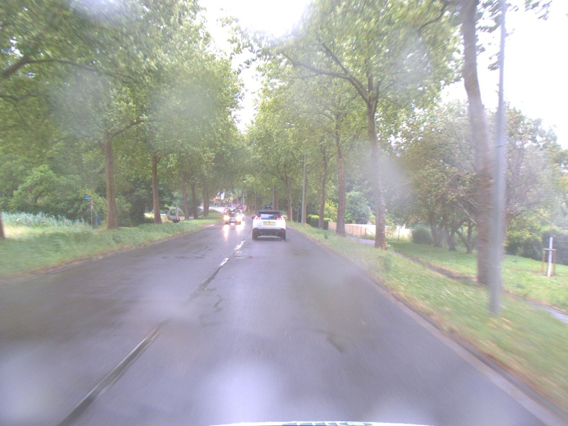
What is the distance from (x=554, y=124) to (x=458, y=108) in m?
28.1

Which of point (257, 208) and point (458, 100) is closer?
point (257, 208)

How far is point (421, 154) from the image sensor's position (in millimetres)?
39199

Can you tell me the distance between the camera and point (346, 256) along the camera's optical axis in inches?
769

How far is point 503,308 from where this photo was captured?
8370 millimetres

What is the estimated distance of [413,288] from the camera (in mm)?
10605

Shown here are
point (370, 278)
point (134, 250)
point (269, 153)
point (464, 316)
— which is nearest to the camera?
point (464, 316)

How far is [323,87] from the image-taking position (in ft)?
110

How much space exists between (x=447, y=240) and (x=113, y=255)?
108ft

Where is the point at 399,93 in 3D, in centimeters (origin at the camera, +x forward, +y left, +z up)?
(2487, -502, 496)

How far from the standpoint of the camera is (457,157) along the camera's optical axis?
38.9 meters

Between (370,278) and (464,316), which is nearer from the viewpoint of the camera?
(464,316)

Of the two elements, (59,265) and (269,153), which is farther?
(269,153)

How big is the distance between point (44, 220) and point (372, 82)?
1401 inches

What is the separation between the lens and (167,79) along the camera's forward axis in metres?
21.1

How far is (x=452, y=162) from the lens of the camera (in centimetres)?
4252

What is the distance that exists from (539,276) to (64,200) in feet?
149

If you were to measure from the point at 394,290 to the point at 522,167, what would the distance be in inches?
1207

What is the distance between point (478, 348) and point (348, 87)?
21.9m

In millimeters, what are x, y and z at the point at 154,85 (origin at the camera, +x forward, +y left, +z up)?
(20256, 4563, 4266)

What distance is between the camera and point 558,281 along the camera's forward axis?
25648 millimetres

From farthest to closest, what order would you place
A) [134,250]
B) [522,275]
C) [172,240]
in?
[172,240], [522,275], [134,250]

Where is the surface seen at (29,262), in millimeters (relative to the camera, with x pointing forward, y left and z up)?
(13479, 5909, -1107)
